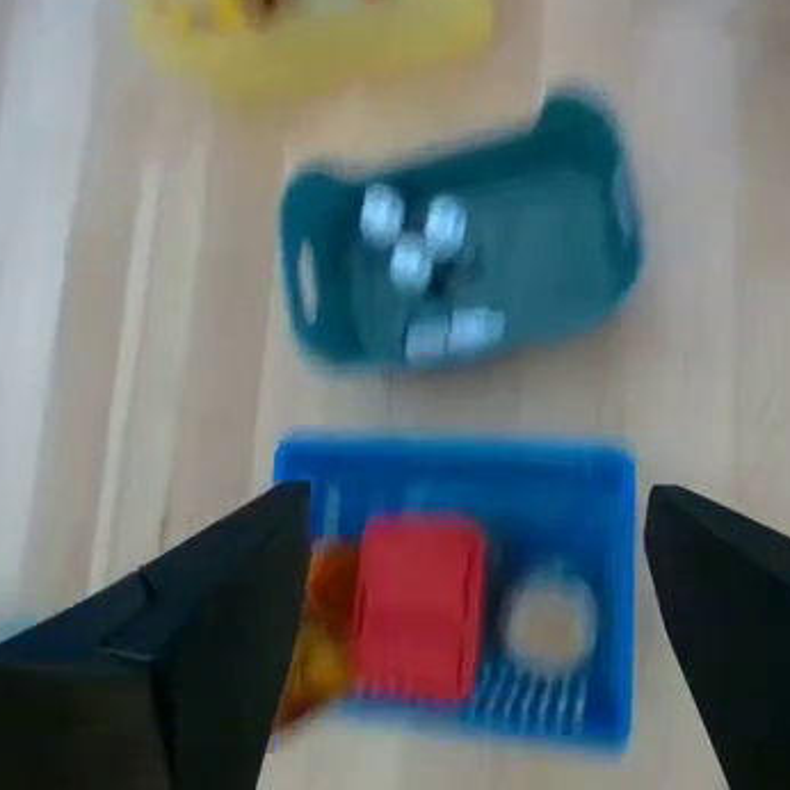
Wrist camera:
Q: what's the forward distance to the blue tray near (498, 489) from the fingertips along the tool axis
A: 21.6 cm
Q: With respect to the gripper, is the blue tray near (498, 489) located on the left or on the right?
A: Right
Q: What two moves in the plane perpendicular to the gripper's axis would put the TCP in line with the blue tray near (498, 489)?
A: Right by 3.2 cm and down by 11.0 cm
